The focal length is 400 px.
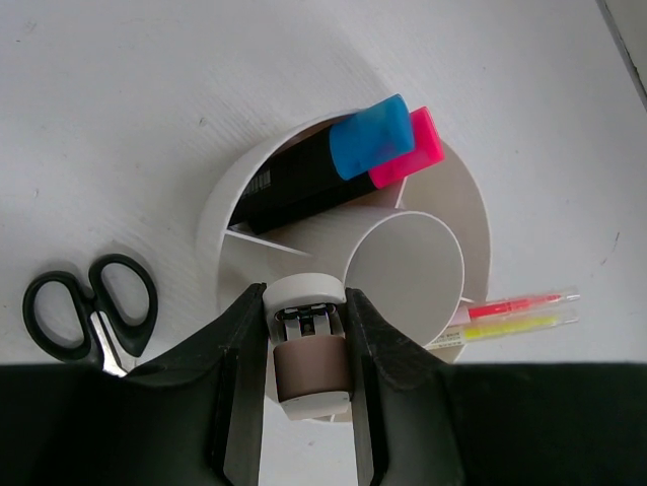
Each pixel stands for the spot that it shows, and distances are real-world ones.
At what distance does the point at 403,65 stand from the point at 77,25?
200 mm

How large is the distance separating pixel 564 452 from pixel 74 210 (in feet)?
0.78

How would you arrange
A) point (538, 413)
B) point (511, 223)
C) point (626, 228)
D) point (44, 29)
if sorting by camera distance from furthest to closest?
1. point (626, 228)
2. point (511, 223)
3. point (44, 29)
4. point (538, 413)

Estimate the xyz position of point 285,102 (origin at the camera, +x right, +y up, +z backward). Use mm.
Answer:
(-24, 88, -252)

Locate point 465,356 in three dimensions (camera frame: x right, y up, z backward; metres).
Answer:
(0.126, -0.101, -0.348)

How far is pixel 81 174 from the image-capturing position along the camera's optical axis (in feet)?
0.69

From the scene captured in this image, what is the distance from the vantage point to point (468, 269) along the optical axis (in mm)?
218

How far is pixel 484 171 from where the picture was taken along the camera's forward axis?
32.9cm

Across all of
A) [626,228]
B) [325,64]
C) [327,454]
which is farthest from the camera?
[626,228]

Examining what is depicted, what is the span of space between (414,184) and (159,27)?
0.534 feet

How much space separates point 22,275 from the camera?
0.20 meters

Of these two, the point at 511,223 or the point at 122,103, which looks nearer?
the point at 122,103

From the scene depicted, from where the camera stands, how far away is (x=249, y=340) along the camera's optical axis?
0.09 m

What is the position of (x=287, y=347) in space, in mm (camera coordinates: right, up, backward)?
(-10, -30, -114)

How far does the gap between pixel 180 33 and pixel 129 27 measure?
0.03 meters

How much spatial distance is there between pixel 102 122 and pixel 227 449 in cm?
20.2

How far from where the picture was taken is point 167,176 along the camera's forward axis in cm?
22.8

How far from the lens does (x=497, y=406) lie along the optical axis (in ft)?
0.10

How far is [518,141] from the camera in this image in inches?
13.42

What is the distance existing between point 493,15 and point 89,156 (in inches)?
12.13

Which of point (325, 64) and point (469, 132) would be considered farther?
point (469, 132)

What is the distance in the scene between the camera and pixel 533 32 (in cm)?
33.2
